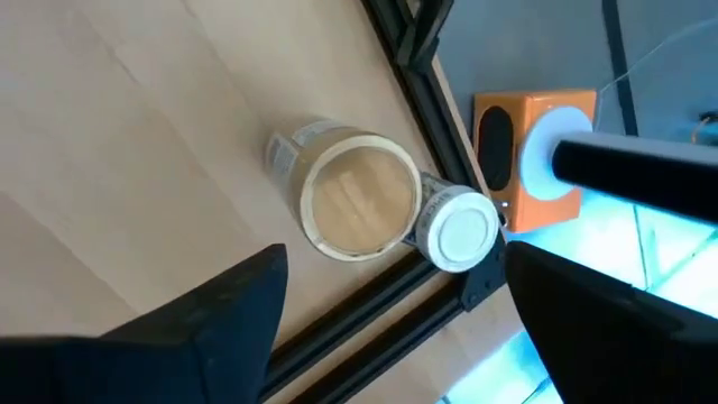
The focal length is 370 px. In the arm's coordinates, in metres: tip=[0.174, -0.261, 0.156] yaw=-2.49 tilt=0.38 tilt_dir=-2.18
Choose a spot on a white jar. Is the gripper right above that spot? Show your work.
White jar: pixel (460, 229)
Spot straight below the gripper: (330, 207)
Offset right in the image ≈ 0.069 m
Offset up in the image ≈ -0.016 m
Image right, in the arm's axes = (cos(yaw), sin(yaw)) = (cos(-2.49), sin(-2.49)) = (-0.795, -0.606)
Image up, in the arm's axes = (-sin(yaw), cos(yaw)) = (0.606, -0.795)
Move = offset right * image right + offset up * image up = 0.069 * (-0.795, -0.606) + (-0.016) * (0.606, -0.795) = (-0.065, -0.029) m
New position = tip + move = (0.174, -0.261) + (-0.065, -0.029) = (0.109, -0.290) m
Length of the move = sqrt((-0.065)^2 + (-0.029)^2) = 0.071 m
Lined up (within 0.02 m)? 0.071 >= 0.02, so no
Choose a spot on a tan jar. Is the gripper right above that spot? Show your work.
Tan jar: pixel (358, 202)
Spot straight below the gripper: (330, 207)
Offset right in the image ≈ 0.015 m
Offset up in the image ≈ 0.001 m
Image right, in the arm's axes = (cos(yaw), sin(yaw)) = (cos(-2.49), sin(-2.49)) = (-0.795, -0.606)
Image up, in the arm's axes = (-sin(yaw), cos(yaw)) = (0.606, -0.795)
Move = offset right * image right + offset up * image up = 0.015 * (-0.795, -0.606) + 0.001 * (0.606, -0.795) = (-0.011, -0.010) m
New position = tip + move = (0.174, -0.261) + (-0.011, -0.010) = (0.163, -0.271) m
Length of the move = sqrt((-0.011)^2 + (-0.010)^2) = 0.015 m
Lined up (within 0.02 m)? 0.015 < 0.02, so yes
